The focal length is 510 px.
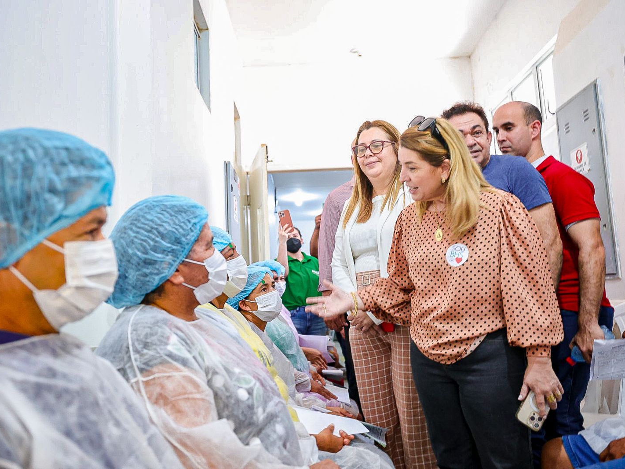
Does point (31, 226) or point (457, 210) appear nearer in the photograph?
point (31, 226)

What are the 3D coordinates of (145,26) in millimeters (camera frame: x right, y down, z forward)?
(-660, -823, 2022)

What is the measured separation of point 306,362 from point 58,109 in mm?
1927

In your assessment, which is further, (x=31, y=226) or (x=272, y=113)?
(x=272, y=113)

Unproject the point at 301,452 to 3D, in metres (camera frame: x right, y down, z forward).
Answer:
(-0.03, 0.55, 1.30)

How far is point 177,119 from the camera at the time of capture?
2.58 m

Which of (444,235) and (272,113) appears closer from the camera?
(444,235)

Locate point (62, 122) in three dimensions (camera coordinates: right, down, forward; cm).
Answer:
(-87, -39, 177)

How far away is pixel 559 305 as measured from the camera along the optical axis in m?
1.90

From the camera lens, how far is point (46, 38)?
177cm

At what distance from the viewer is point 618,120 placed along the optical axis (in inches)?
132

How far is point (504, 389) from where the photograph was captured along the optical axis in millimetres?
1521

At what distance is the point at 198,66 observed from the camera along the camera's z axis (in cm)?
390

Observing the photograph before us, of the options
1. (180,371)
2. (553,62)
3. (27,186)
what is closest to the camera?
(27,186)

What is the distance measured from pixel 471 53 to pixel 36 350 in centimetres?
661

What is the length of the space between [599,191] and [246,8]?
12.0 feet

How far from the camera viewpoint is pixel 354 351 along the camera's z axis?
2.23 metres

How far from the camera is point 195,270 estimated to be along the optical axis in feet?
4.41

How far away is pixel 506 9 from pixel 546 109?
1.23m

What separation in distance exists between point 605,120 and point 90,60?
3247 millimetres

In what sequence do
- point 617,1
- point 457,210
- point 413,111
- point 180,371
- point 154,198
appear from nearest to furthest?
1. point 180,371
2. point 154,198
3. point 457,210
4. point 617,1
5. point 413,111

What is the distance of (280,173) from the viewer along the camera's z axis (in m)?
6.45

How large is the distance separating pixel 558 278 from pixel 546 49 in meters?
3.56
